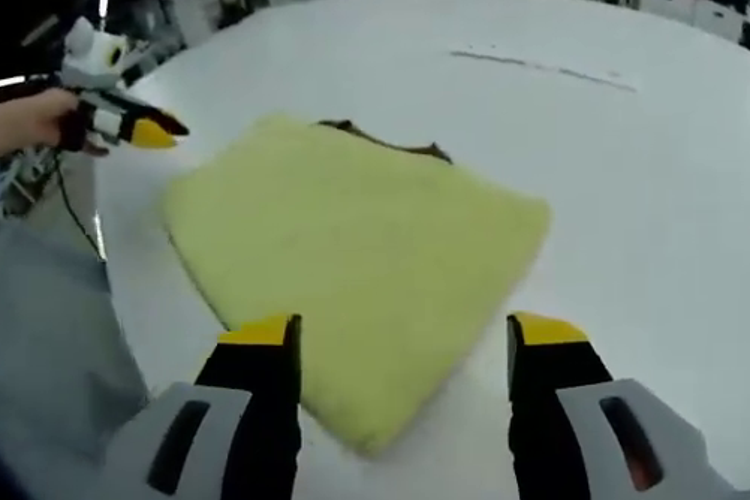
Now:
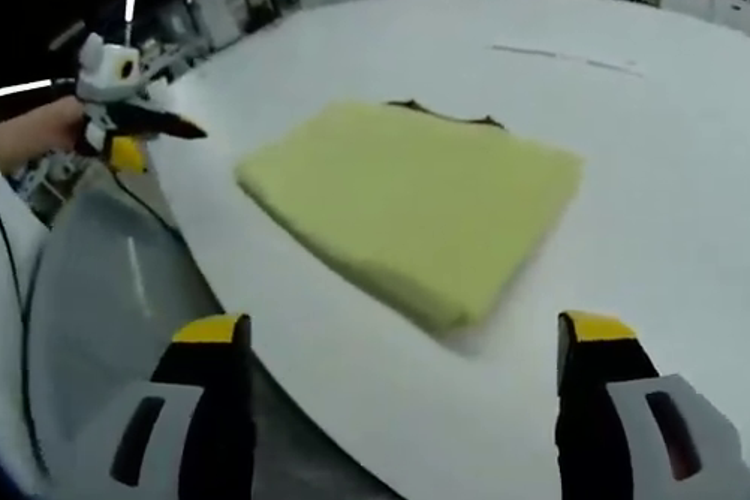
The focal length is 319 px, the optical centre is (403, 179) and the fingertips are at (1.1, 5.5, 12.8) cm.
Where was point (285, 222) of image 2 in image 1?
[190, 269]
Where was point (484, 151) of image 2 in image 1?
[422, 193]
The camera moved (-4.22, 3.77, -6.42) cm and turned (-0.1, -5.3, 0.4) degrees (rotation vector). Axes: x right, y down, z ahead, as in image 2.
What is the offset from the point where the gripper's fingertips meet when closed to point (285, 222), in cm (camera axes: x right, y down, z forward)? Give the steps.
Match in image 1: (190, 269)
Lens distortion: too large to triangulate
Estimated depth ≈ 30.3 cm
Right of the camera ≈ -11.9 cm
Down from the camera ≈ 4.3 cm
From the fingertips = (right, down, depth) - fingertips = (-11.9, 4.3, 30.3) - (1.1, 5.5, 12.8) = (-13.0, -1.2, 17.5) cm
Would the fingertips close on that exact spot? no
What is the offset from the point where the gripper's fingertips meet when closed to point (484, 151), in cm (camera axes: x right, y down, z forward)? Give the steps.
Match in image 1: (422, 193)
Lens distortion: small
Without the rotation = (422, 193) rotated by (0.1, 5.3, -0.4) degrees = (452, 192)
Parallax in y = 192 - 151 = 41 px
Pixels from centre = 192 - 179 = 13 px
Depth = (focal length * move down - pixels from centre * move ahead) / parallax = (319 * 3.77 - 13 * (-6.42)) / 41 = (1202.63 - (-83.46)) / 41 = 1286.09 / 41 = 31.4 cm
Right of the camera ≈ 8.2 cm
Down from the camera ≈ -2.8 cm
From the fingertips = (right, down, depth) - fingertips = (8.2, -2.8, 31.4) - (1.1, 5.5, 12.8) = (7.1, -8.3, 18.6) cm
Would the fingertips close on that exact spot? no
